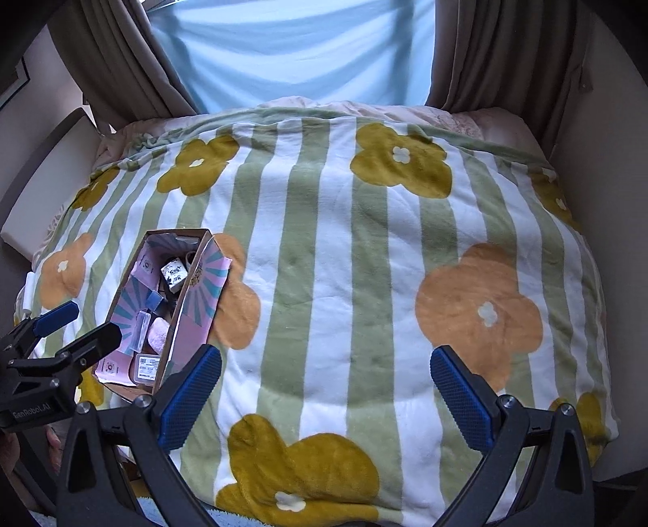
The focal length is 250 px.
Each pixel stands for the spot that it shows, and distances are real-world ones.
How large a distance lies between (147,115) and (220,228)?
0.872 m

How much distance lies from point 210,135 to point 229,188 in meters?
0.294

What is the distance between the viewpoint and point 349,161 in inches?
21.26

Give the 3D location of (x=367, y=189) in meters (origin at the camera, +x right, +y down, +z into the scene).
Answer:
(0.088, -0.180, 0.482)

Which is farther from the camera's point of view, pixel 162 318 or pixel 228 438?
pixel 162 318

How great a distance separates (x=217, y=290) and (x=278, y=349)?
162 millimetres

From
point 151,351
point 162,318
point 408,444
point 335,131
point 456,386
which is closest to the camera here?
point 456,386

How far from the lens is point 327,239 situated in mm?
476

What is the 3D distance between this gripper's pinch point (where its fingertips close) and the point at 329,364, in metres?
0.272

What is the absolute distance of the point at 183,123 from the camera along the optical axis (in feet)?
2.371

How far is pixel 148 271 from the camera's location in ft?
1.384

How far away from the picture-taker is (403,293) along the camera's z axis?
1.402ft

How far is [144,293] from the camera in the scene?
411 millimetres

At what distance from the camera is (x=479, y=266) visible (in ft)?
1.361

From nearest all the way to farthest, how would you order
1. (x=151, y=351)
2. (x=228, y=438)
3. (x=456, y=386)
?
(x=456, y=386) < (x=228, y=438) < (x=151, y=351)

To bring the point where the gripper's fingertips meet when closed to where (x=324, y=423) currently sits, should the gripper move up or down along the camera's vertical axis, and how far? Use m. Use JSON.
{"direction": "down", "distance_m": 0.181}

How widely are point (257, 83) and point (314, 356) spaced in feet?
3.545

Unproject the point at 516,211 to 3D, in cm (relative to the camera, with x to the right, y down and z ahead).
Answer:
(41.6, -14.1, 40.1)

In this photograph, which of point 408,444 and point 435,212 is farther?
point 435,212

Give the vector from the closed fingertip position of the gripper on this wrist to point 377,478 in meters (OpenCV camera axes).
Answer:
(0.070, 0.233, 0.115)

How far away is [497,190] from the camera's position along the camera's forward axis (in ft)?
1.435

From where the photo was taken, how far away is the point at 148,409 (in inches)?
2.36

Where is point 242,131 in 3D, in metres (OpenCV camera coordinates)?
(-0.238, -0.424, 0.607)

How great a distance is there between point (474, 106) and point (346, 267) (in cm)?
80.0

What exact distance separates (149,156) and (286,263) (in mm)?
741

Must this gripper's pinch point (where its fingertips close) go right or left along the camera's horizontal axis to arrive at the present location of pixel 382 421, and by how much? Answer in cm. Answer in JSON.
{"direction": "right", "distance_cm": 8.6}

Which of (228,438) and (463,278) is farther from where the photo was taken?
(463,278)
